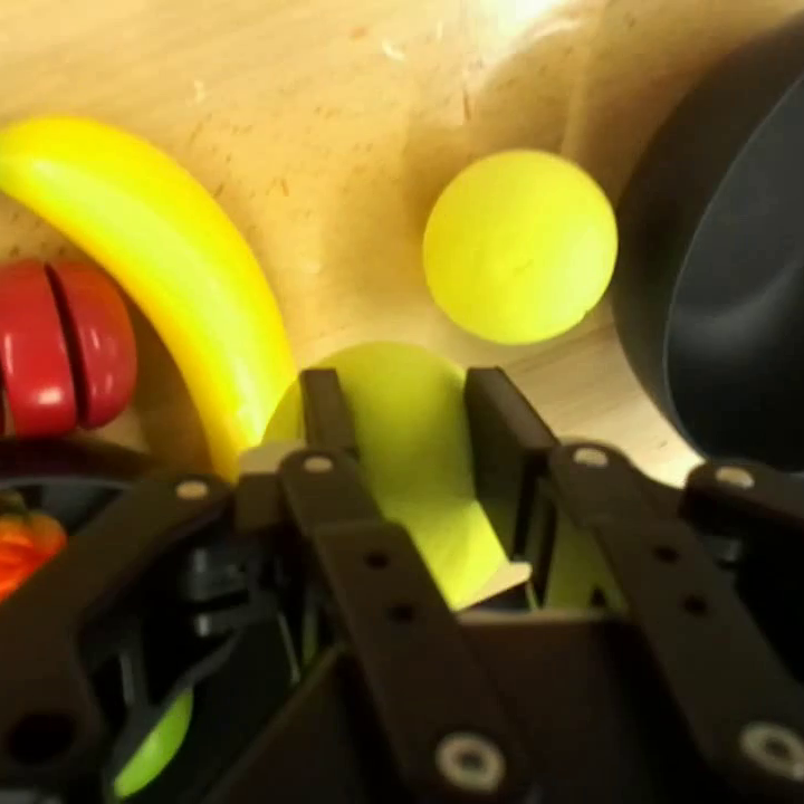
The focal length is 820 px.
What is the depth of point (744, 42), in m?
0.268
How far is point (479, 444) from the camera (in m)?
0.151
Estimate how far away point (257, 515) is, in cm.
11.9
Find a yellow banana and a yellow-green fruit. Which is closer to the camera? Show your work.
Yellow banana: pixel (77, 169), depth ≈ 20.4 cm
Yellow-green fruit: pixel (519, 238), depth ≈ 22.7 cm
Compare the depths: 20.4 < 22.7
Closer: yellow banana
